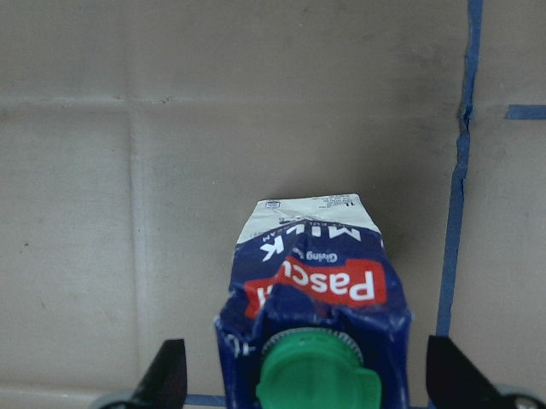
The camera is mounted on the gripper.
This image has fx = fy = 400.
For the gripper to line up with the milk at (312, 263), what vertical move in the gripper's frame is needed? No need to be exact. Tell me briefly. Looks like 4 centimetres up.
